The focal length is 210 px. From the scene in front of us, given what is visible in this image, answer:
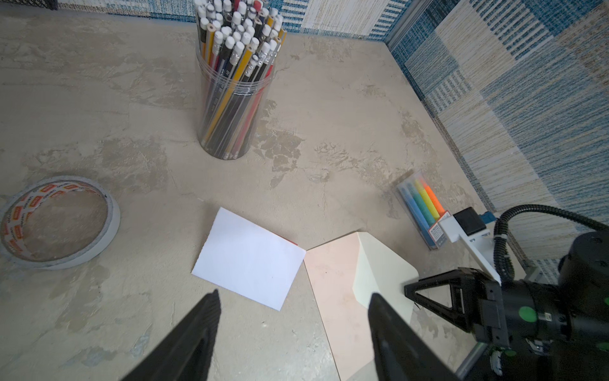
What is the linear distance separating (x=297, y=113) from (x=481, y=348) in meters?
0.518

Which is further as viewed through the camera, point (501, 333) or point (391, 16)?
point (391, 16)

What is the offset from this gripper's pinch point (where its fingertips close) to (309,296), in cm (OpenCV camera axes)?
(2.5, 9.9, 21.2)

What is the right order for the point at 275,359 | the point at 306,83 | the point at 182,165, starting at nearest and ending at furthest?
the point at 275,359, the point at 182,165, the point at 306,83

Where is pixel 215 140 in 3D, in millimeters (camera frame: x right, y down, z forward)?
(-107, -56, 299)

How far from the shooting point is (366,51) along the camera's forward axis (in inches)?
24.55

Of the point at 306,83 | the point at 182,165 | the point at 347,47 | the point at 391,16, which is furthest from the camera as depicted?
the point at 391,16

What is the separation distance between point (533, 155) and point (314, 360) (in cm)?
64.7

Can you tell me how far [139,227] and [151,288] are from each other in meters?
0.070

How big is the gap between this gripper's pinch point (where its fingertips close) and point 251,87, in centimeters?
19.6

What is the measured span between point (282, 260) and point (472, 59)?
2.263ft

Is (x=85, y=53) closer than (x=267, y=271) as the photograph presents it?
No

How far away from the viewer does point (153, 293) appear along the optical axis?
24.4 centimetres

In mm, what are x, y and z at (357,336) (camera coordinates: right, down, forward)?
(94, 206, 308)

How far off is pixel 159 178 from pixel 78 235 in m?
0.099

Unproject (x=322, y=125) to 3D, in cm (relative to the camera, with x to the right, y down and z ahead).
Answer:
(6.3, -11.4, 44.3)

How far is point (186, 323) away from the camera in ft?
0.249

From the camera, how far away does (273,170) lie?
1.182 ft

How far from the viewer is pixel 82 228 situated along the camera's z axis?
24.2cm

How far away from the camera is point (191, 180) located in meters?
0.306

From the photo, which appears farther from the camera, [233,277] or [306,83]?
[306,83]

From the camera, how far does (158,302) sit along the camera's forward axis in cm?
24.3

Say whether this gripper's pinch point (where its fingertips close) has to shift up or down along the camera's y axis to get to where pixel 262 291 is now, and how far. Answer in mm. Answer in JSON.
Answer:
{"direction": "down", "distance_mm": 81}

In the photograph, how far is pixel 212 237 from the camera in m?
0.269

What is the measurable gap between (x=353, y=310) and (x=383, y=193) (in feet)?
0.707

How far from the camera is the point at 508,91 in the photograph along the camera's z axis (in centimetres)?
51.6

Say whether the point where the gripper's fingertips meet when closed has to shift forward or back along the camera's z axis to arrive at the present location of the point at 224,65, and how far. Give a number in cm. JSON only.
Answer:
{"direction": "forward", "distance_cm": 10.4}
